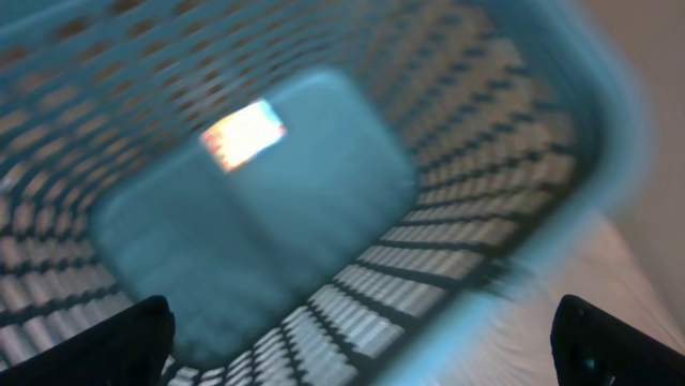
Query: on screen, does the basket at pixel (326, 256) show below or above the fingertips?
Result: above
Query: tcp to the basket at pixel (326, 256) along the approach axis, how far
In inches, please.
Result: 10.7 inches
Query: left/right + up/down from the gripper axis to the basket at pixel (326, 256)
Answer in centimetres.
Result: 2.0 centimetres left, then 18.0 centimetres down
